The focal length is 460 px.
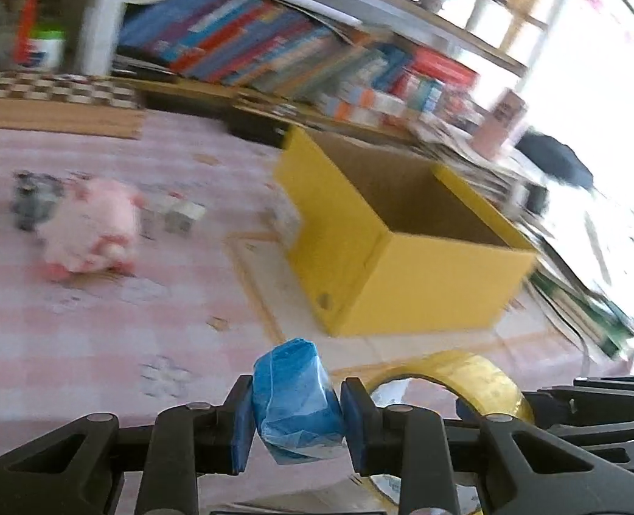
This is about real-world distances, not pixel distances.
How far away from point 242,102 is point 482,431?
71.9 centimetres

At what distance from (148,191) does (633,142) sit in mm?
2391

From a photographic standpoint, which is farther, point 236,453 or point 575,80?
point 575,80

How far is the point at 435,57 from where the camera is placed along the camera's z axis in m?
1.010

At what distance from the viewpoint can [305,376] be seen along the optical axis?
13.7 centimetres

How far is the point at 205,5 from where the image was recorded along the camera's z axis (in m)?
0.722

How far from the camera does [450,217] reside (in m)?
0.598

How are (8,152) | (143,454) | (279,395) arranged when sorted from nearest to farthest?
(143,454) → (279,395) → (8,152)

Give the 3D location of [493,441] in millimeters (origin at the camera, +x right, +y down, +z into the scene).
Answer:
(36, 37, 82)

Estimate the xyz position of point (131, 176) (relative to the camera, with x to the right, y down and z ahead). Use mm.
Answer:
(-223, -101, 516)

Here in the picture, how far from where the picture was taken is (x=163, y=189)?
0.518m

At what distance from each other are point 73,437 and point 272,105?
2.412 feet

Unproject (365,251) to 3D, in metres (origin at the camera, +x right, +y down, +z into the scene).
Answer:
(0.040, -0.005, 0.376)

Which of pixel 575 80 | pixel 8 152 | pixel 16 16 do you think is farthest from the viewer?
pixel 575 80

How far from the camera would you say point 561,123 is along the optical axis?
161.4cm

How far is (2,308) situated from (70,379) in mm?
88

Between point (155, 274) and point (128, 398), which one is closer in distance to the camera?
point (128, 398)

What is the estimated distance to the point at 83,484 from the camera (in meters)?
0.061

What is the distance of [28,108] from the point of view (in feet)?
1.640

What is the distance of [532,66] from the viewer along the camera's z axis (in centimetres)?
97.6

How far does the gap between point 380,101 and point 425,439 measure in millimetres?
940

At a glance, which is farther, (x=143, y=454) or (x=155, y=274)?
(x=155, y=274)

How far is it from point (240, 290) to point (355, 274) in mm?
111
